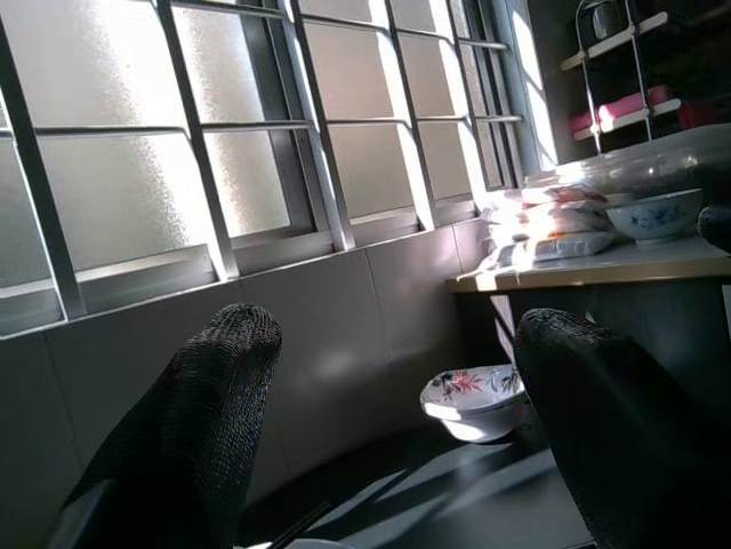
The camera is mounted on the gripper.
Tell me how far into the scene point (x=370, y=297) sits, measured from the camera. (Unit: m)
Estimated at 0.682 m.
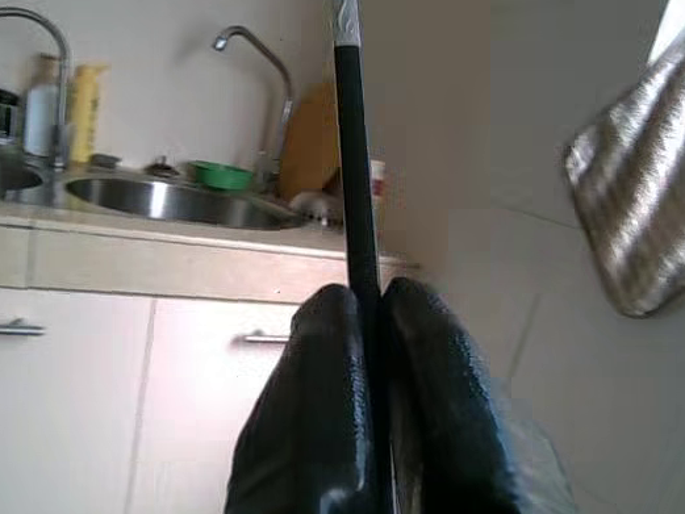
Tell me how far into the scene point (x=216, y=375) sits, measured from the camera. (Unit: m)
Estimated at 0.741 m.
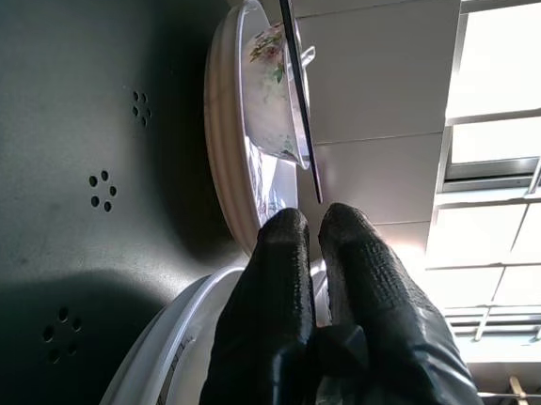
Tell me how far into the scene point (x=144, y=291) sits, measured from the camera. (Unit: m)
Estimated at 0.165 m.
